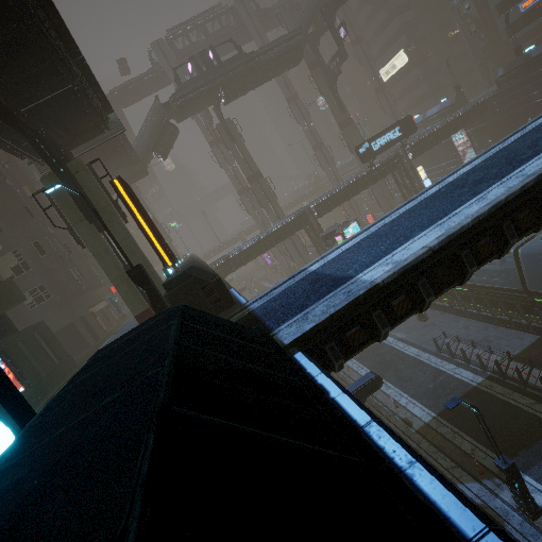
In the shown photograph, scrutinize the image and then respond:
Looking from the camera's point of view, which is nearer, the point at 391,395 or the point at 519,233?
the point at 519,233

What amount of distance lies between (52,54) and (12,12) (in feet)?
7.95

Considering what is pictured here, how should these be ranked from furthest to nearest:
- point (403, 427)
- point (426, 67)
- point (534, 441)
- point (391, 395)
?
point (426, 67), point (391, 395), point (403, 427), point (534, 441)

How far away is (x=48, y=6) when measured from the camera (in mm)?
11298

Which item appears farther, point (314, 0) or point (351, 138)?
point (351, 138)

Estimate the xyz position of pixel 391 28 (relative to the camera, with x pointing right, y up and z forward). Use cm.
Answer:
(2169, 4385, 6304)

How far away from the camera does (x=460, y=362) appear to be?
21716mm

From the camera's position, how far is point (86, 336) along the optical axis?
88.1ft

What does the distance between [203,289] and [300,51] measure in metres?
41.6

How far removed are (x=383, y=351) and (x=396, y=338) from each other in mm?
1700

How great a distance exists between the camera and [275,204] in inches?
1899

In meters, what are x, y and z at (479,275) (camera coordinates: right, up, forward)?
(16.30, -0.41, 27.30)

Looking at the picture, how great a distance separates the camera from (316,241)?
134 ft

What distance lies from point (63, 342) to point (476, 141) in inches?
2142

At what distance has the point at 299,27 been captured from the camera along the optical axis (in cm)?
4147

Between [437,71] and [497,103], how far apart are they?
27.5 metres

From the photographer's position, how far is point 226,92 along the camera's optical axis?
4106cm

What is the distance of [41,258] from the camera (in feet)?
84.6

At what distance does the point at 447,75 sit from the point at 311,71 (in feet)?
104

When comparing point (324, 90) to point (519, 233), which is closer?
point (519, 233)

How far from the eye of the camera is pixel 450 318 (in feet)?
87.5

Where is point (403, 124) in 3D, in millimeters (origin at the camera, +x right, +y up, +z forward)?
(14437, 15980, 38131)

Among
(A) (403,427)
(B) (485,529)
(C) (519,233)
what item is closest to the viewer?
(B) (485,529)
